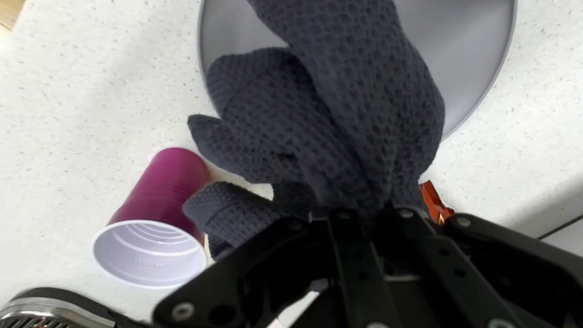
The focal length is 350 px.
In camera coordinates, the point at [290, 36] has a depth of 5.0 in.
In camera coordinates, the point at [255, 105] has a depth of 5.4 in.
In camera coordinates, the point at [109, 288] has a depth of 20.2 in.
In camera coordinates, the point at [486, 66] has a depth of 12.4 in.
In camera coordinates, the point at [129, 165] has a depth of 14.7 in.
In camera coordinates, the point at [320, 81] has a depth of 5.0 in.
